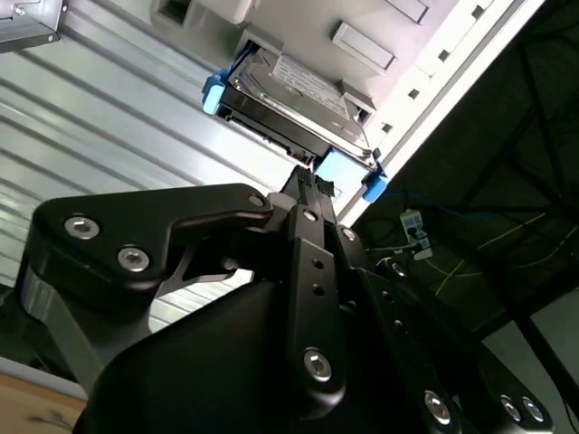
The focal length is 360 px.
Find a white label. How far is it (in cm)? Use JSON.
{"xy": [288, 71], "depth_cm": 26.3}
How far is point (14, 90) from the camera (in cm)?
35.1
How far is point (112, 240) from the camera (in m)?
0.073
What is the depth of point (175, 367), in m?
0.059
